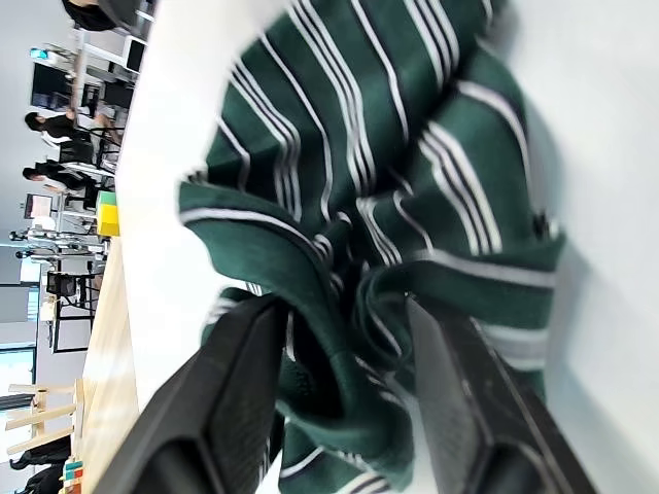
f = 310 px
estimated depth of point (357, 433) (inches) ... 3
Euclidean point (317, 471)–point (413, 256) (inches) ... 3
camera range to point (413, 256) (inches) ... 4
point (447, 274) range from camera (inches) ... 4
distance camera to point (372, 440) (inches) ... 3
